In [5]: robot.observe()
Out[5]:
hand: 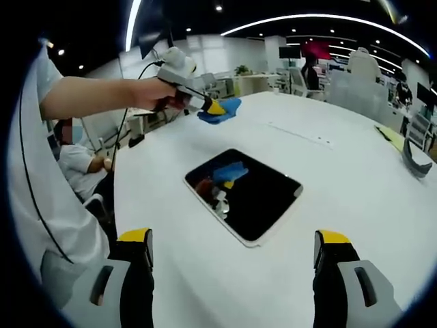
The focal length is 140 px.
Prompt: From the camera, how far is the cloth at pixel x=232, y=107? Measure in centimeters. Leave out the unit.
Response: 33.6

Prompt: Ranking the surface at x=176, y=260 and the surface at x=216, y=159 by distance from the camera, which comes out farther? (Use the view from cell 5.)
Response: surface at x=216, y=159

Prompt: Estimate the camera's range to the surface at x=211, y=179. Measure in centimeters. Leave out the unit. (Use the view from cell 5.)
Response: 30.7

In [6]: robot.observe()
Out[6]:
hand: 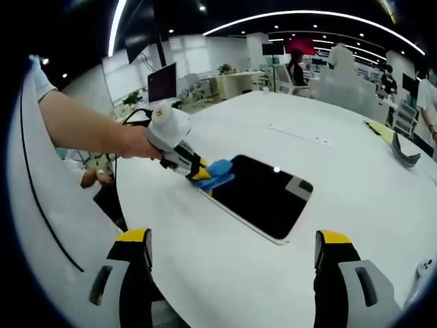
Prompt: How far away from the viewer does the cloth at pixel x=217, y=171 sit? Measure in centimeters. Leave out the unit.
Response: 33.9

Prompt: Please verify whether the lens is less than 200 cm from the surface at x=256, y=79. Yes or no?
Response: no

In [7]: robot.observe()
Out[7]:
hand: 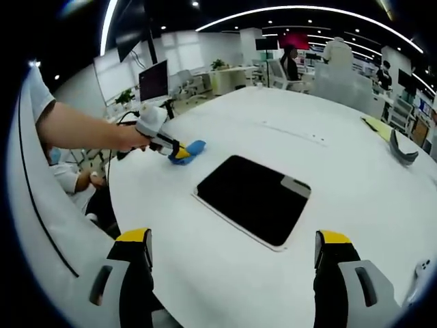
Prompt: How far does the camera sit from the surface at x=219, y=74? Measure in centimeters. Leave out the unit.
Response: 315.2

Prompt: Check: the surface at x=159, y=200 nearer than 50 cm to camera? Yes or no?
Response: yes

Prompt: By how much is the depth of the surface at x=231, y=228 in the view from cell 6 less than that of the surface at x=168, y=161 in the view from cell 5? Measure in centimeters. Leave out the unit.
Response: 15.9

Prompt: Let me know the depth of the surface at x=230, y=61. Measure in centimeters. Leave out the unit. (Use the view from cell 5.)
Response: 387.8

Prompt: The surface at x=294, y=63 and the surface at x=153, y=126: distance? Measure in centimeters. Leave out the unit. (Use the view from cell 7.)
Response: 216.5

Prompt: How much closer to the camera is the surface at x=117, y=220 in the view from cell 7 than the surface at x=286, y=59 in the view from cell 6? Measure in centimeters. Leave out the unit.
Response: 265.3

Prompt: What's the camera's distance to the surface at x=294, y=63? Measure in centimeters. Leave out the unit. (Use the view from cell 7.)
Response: 149.9

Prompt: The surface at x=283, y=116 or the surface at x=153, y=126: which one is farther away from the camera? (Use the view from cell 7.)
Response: surface at x=283, y=116

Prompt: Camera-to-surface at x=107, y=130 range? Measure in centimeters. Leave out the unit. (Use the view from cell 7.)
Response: 24.4

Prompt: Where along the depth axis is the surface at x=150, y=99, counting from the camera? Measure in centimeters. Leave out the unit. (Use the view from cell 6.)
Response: 84.0

